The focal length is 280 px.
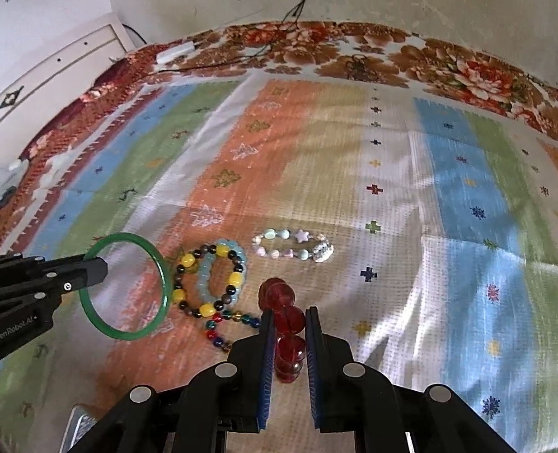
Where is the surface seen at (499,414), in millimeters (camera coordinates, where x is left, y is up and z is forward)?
(-196, -163, 143)

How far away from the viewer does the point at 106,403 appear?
185 mm

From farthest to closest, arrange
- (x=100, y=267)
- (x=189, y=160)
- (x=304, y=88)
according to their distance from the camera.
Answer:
(x=304, y=88) → (x=189, y=160) → (x=100, y=267)

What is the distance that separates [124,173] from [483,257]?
519 mm

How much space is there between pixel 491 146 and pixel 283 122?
38.7cm

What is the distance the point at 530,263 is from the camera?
0.232 m

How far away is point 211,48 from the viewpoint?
2.532 ft

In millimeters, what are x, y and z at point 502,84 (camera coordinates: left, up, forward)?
(-607, 422, 510)

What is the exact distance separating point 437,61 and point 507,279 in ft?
2.196

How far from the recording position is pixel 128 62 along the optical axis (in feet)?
2.662

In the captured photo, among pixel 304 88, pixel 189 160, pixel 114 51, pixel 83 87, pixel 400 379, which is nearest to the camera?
pixel 400 379

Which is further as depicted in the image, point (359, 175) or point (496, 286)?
point (359, 175)

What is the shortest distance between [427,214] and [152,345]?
325mm

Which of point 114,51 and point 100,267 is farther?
point 114,51

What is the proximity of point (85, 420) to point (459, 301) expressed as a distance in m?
0.343

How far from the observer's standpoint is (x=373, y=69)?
598mm

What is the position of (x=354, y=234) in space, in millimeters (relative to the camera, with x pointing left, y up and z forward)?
(-78, -8, 283)

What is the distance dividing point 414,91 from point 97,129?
2.468 feet

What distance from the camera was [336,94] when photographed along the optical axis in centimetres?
50.9

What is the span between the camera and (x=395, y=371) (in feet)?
0.627

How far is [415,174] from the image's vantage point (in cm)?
33.9

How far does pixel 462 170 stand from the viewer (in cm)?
34.2

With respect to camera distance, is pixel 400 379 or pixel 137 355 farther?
pixel 137 355
